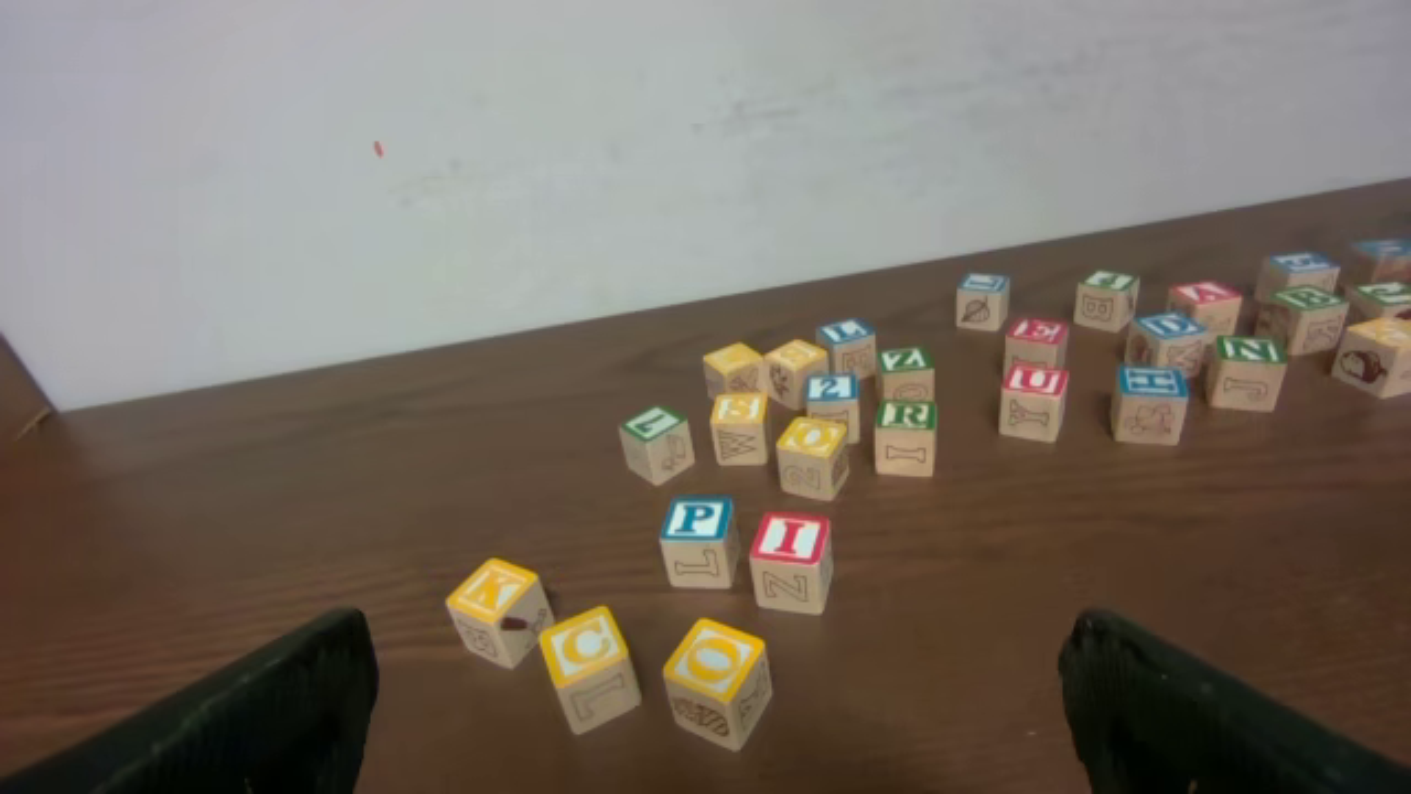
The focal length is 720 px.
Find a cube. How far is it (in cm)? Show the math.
Position in the image: (717, 664)
Edge pixels: (692, 732), (742, 632)
Size in the image = sqrt((742 - 692)**2 + (732 - 632)**2) = 112 px
Real size ~ 4.2 cm
Depth = focal length * real size / size in the image = 720 * 4.2 / 112 = 27.0 cm
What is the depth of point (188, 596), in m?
0.384
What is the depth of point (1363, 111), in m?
0.601
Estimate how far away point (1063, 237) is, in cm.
63.1
